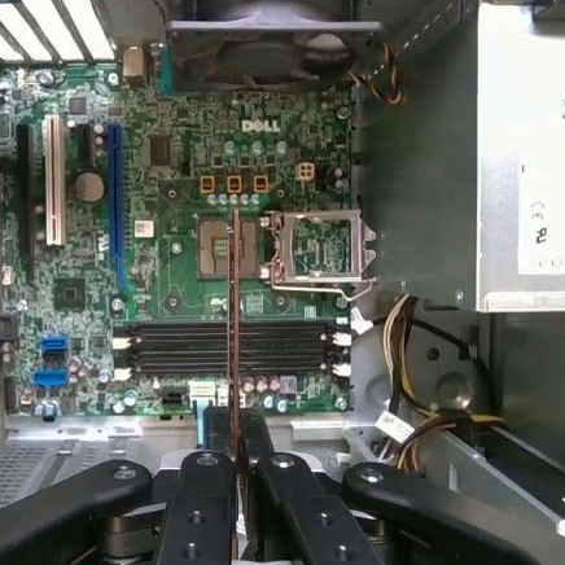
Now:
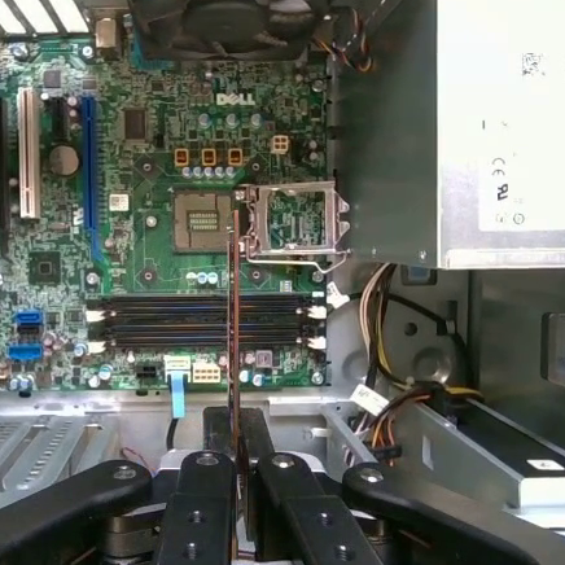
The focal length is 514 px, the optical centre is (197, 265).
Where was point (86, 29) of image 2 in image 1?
[112, 56]
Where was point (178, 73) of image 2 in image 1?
[203, 100]
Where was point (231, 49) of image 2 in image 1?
[261, 82]
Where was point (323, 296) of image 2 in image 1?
[347, 322]
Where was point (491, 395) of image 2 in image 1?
[515, 422]
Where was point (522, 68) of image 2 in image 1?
[562, 112]
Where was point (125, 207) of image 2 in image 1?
[150, 234]
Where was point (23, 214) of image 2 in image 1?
[50, 241]
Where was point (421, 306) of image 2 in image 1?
[444, 331]
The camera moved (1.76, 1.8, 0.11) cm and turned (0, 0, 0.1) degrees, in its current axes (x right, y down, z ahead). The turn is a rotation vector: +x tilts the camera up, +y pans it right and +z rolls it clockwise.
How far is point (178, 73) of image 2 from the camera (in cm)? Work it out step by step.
Same point in image 1: (203, 100)
Lens distortion: small
Without the rotation = (203, 100) rotated by (0, 0, -0.1) degrees = (203, 100)
Parallax in y = 100 - 73 = 27 px
Pixels from centre = 100 - 265 = -165 px
Depth = (focal length × move down - pixels from centre × move ahead) / parallax = (514 × 1.8 - (-165) × 0.11) / 27 = (925.2 - (-18.15)) / 27 = 943.35 / 27 = 34.9 cm
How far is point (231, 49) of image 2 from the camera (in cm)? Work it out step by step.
Same point in image 1: (261, 82)
Lens distortion: small
Without the rotation = (261, 82) rotated by (0, 0, -0.1) degrees = (261, 82)
Parallax in y = 82 - 49 = 33 px
Pixels from centre = 82 - 265 = -183 px
Depth = (focal length × move down - pixels from centre × move ahead) / parallax = (514 × 1.8 - (-183) × 0.11) / 33 = (925.2 - (-20.13)) / 33 = 945.33 / 33 = 28.6 cm
